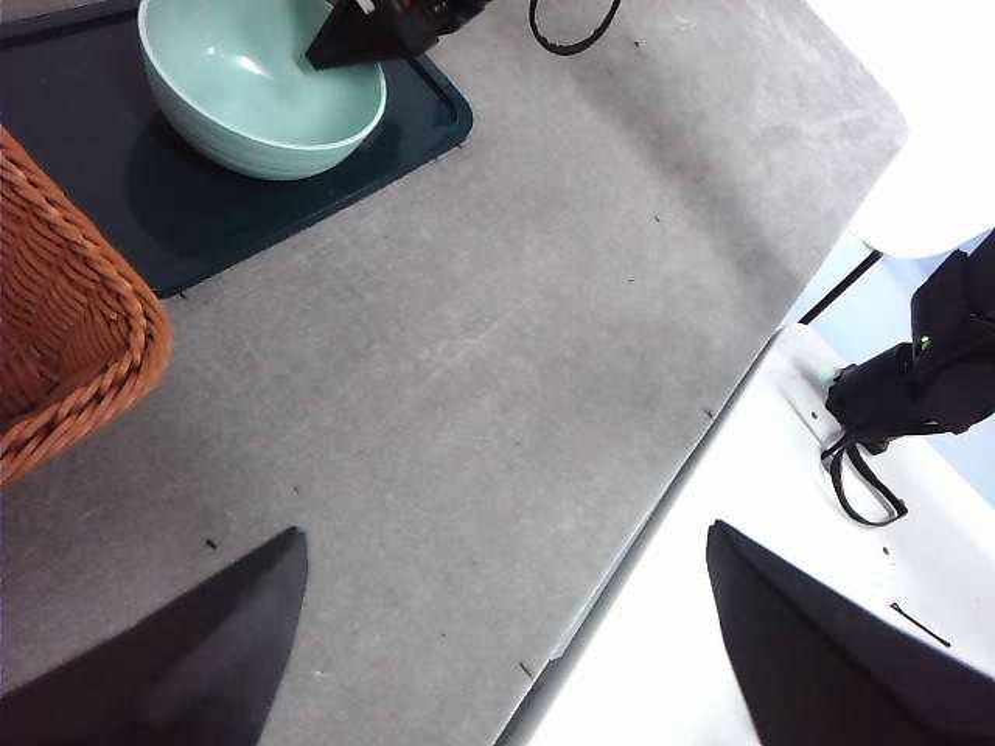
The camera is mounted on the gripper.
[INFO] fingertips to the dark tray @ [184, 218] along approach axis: 0.26 meters
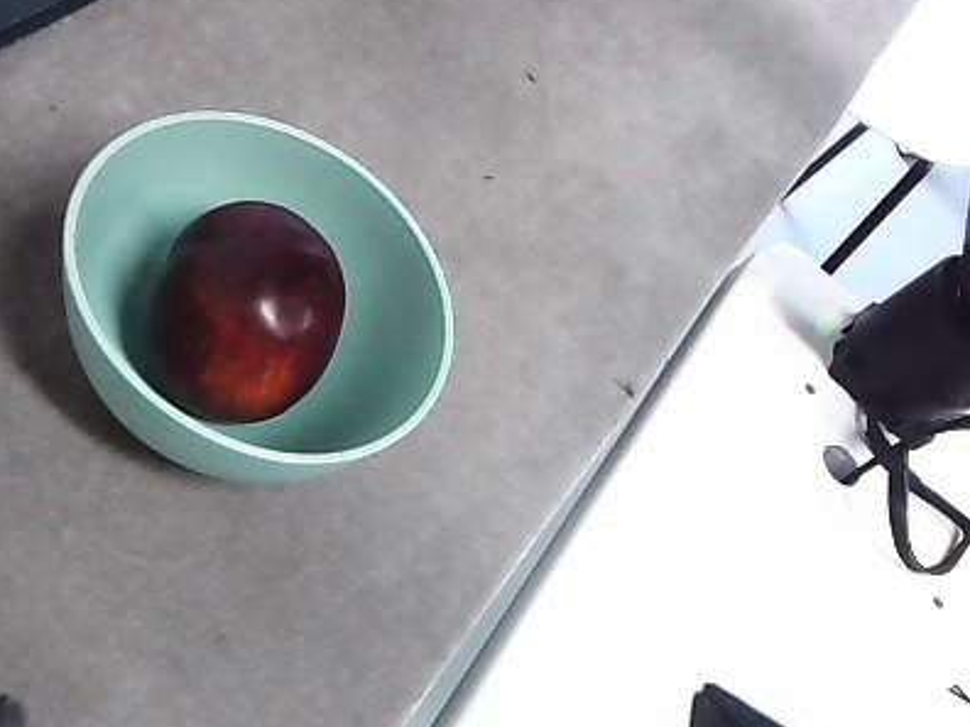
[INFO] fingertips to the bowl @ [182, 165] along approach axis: 0.26 meters
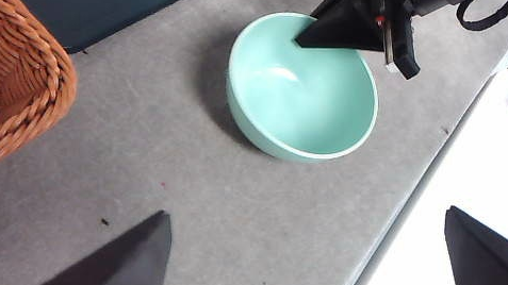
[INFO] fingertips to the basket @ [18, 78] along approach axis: 0.16 meters
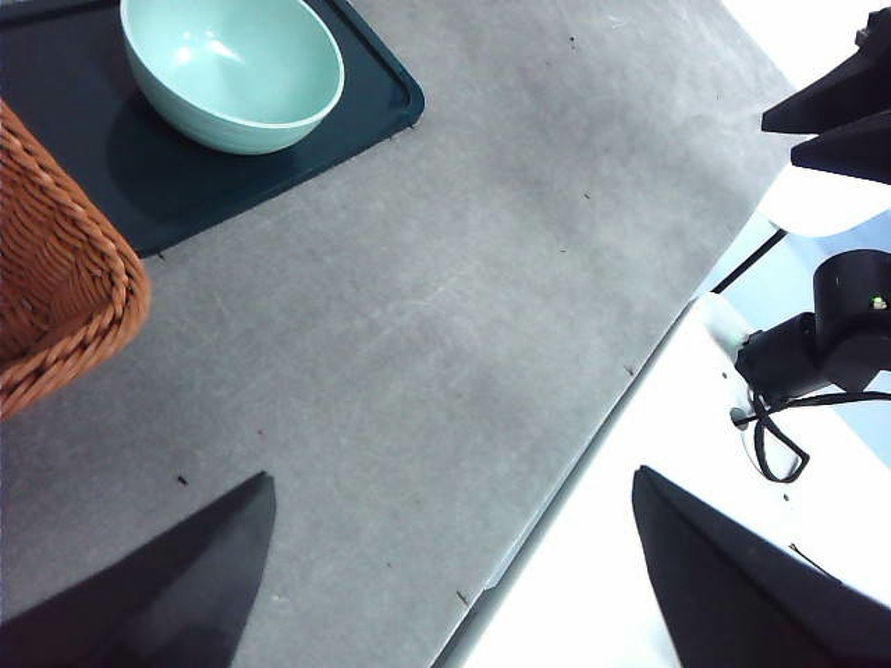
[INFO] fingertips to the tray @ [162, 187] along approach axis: 0.26 meters
